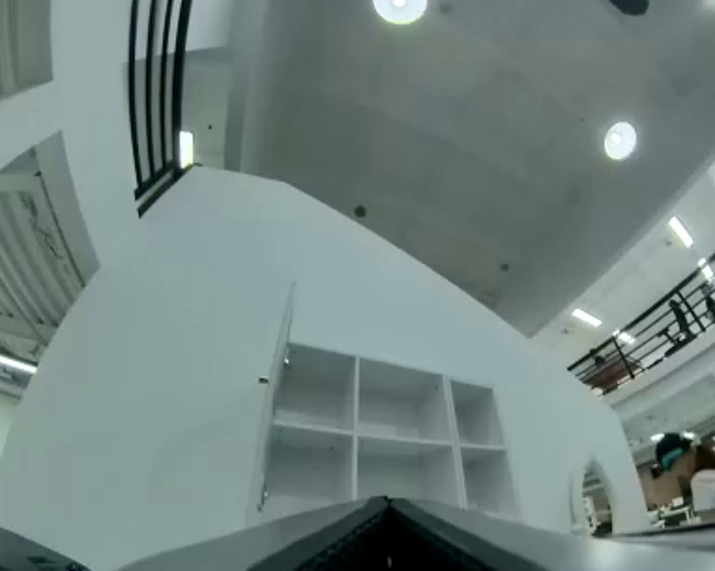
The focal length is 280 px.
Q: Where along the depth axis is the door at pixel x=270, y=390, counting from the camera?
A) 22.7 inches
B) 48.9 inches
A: A
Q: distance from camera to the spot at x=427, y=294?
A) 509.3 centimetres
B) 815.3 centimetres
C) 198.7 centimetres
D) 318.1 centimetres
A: C
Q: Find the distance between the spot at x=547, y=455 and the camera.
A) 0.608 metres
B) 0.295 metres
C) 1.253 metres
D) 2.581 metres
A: C
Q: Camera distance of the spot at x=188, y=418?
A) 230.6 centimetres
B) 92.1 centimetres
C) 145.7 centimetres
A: B
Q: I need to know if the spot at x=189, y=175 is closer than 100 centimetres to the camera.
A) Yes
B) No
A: B
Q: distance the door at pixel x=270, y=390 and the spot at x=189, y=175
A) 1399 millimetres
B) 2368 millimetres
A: B
